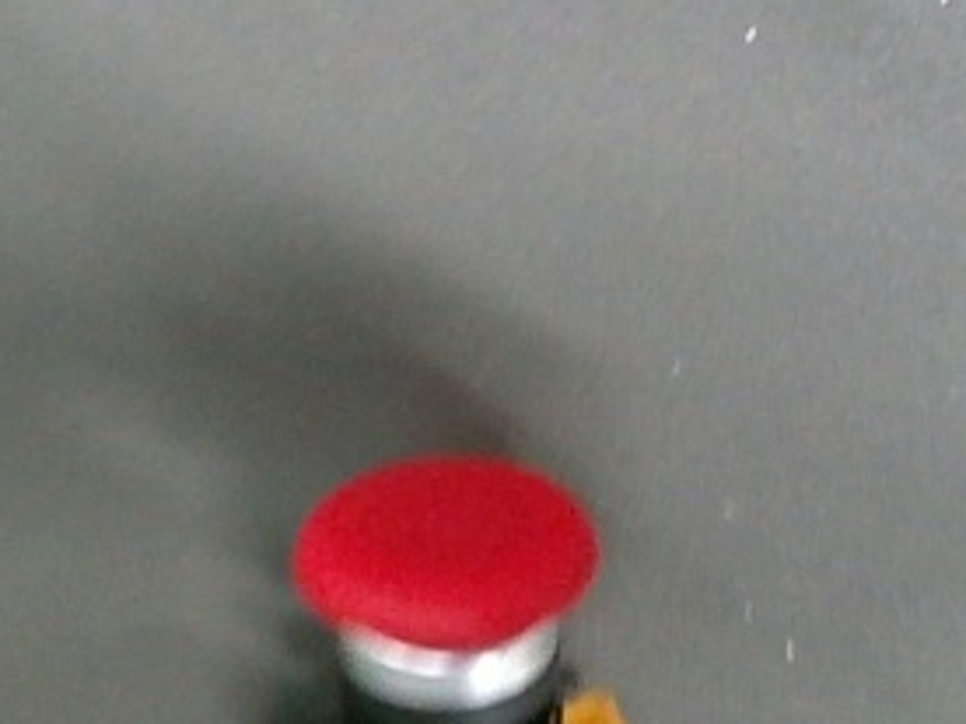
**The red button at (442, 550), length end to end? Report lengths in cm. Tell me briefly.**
close to 3.9 cm

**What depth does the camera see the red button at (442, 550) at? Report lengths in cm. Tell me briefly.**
About 17.1 cm.

